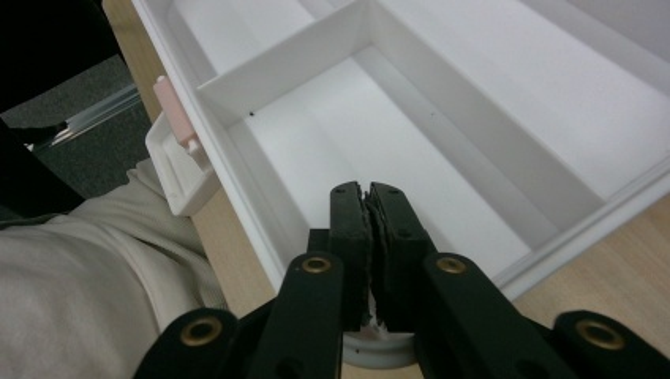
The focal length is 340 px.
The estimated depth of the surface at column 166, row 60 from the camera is 12.4 centimeters.
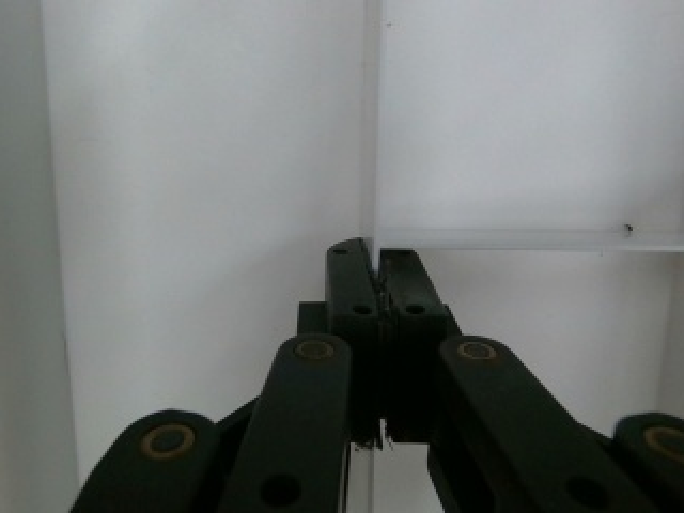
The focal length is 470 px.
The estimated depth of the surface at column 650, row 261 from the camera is 17.7 centimeters.
